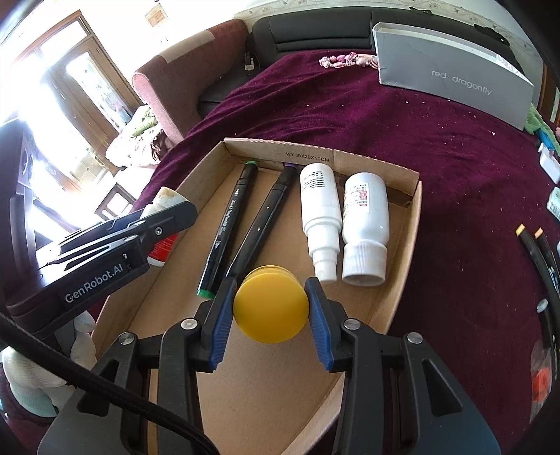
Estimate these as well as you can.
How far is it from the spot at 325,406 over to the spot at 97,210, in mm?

1461 mm.

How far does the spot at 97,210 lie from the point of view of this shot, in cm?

103 cm.

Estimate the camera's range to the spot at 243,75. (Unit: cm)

108 cm.

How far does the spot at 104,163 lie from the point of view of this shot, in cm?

217 cm.

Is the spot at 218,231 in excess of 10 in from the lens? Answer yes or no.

No.

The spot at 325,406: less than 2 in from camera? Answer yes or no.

No.

